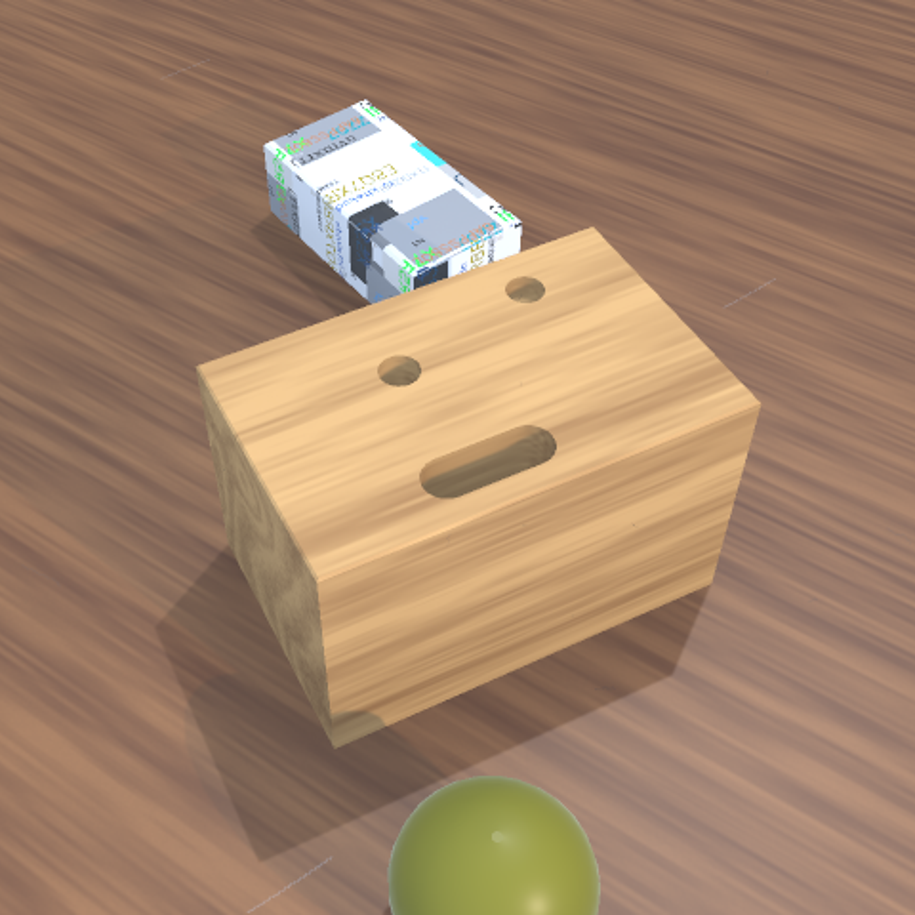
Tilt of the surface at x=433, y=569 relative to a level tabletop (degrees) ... 90°
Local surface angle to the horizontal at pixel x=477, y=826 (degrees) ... 11°
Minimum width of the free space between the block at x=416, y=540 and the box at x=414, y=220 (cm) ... 3.7 cm
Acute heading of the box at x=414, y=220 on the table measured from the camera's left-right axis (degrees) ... 52°
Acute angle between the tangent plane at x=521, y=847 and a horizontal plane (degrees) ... 12°
